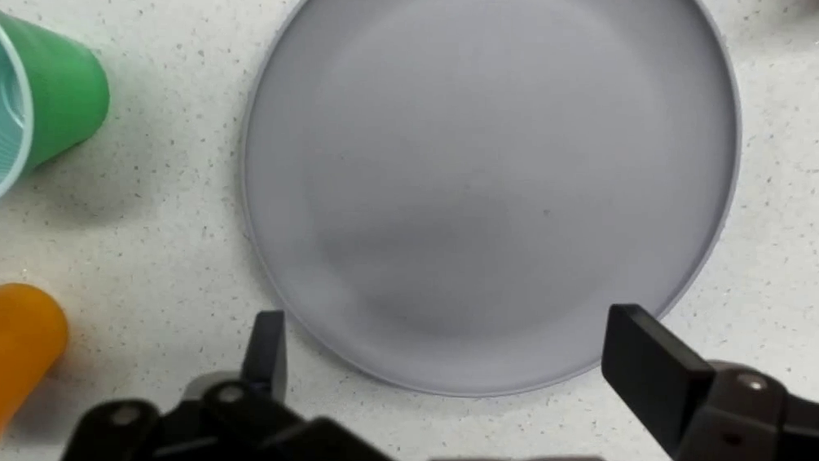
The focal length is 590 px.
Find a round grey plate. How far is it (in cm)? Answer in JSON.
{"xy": [491, 182], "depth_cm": 33.5}
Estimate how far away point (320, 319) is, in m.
0.356
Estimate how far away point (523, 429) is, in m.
0.387
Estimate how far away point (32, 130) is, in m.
0.219
